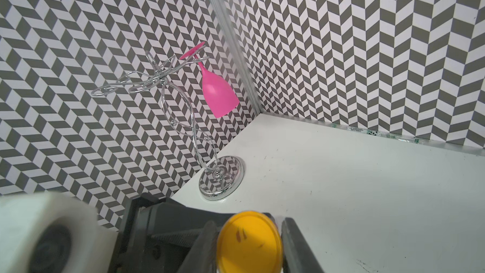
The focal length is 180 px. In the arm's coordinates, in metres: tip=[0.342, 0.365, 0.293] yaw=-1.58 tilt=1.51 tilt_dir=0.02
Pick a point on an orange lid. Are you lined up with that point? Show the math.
Orange lid: at (249, 246)
Spot straight below the gripper: below the picture
Gap right in the picture ~ 0.001 m
Gap up in the picture ~ -0.009 m (measured parallel to the ground, though from here the point appears above the landing spot)
Picture right, in the arm's axes = (cos(yaw), sin(yaw)) = (cos(-1.58), sin(-1.58)) = (-0.009, -1.000)
Picture up, in the arm's axes = (-sin(yaw), cos(yaw)) = (1.000, -0.009)
Move = gap right * picture right + gap up * picture up = 0.001 * (-0.009, -1.000) + (-0.009) * (1.000, -0.009) = (-0.009, -0.001) m
Goal = tip + move = (0.342, 0.365) + (-0.009, -0.001) = (0.333, 0.364) m
Distance to move = sqrt((-0.009)**2 + (-0.001)**2) = 0.009 m
Lined up (within 0.02 m)? 0.009 < 0.02, so yes
